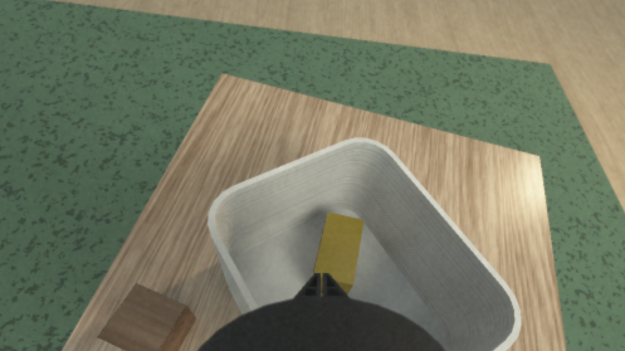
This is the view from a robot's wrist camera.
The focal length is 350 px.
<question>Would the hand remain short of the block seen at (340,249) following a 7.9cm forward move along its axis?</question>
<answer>Nope</answer>
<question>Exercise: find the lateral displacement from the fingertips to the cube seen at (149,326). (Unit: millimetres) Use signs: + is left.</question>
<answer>+94</answer>
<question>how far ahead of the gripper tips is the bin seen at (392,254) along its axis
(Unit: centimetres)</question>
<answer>8.6</answer>
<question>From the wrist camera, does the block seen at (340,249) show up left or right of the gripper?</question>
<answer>right</answer>
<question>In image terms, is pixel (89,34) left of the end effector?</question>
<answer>Yep</answer>
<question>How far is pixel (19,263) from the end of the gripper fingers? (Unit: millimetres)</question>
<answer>207</answer>
